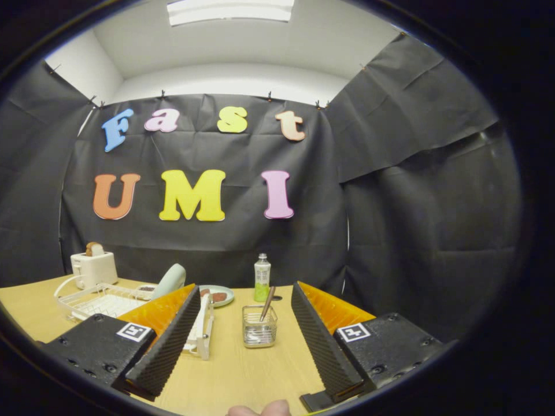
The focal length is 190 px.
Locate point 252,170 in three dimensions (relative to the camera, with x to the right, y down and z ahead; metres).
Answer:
(-0.139, -0.249, 1.040)

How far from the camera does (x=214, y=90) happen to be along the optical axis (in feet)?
3.521

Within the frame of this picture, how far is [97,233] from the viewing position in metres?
0.656

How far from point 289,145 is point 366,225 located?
0.713 m

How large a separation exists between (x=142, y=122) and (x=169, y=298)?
50.08 inches

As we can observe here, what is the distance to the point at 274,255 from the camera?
3.235 feet

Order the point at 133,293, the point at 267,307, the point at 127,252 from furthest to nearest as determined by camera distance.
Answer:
the point at 127,252 → the point at 133,293 → the point at 267,307

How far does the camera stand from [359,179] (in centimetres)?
99.1

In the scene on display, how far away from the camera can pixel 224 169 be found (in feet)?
3.249

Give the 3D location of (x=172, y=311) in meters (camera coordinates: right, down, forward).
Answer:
(-0.064, 0.077, 0.087)

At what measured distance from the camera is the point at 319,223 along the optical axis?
1075mm

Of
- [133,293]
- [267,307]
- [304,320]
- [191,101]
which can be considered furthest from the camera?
[191,101]

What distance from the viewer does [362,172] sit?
94.8 centimetres

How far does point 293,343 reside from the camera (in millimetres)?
324

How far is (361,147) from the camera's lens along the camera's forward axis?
3.074 feet

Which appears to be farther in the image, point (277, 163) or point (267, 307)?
point (277, 163)

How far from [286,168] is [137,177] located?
0.869m

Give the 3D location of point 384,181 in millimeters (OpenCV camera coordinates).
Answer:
(535, -151, 798)

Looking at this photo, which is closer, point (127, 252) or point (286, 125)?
point (127, 252)

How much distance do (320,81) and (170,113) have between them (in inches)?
54.43

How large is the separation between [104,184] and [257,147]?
970mm

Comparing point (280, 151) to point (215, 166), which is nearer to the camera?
point (215, 166)

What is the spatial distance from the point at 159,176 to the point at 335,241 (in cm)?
109.3
